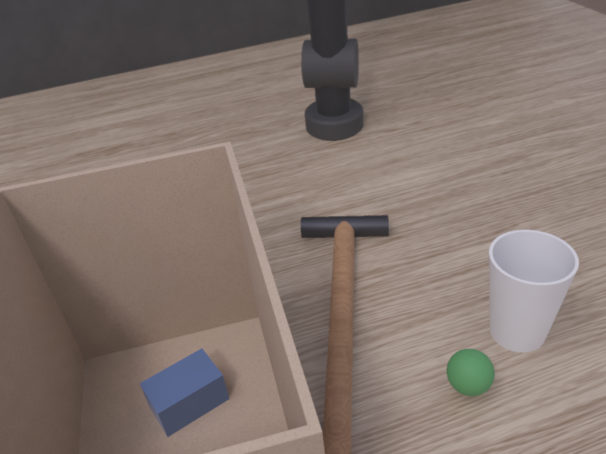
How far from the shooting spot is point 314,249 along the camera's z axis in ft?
2.373

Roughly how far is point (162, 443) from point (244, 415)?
77 mm

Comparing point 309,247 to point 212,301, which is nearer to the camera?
point 212,301

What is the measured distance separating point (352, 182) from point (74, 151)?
0.489 metres

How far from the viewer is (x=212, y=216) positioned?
1.780 ft

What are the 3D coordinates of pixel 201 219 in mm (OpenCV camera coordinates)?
(-95, -7, 542)

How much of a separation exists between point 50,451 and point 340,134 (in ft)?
2.058

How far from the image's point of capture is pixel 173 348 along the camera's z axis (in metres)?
0.610

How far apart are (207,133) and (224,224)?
47.8 centimetres

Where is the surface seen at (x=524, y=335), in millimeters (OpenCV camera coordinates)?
(212, 104, 551)

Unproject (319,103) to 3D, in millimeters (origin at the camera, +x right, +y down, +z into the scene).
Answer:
(26, -198, 924)

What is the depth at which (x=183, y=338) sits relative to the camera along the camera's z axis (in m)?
0.621

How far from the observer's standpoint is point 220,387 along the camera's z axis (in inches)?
21.15

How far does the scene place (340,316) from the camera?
595 millimetres

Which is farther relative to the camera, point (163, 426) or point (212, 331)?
point (212, 331)

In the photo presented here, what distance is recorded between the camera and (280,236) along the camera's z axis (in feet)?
2.459

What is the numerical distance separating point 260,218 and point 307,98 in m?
0.368

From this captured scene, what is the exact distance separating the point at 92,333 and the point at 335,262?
0.899 feet

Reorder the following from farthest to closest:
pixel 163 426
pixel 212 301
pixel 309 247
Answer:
pixel 309 247 → pixel 212 301 → pixel 163 426

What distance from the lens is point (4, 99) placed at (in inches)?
46.82

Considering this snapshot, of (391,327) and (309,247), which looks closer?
(391,327)

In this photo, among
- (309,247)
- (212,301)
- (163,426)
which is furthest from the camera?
(309,247)

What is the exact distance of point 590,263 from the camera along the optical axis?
0.660 m
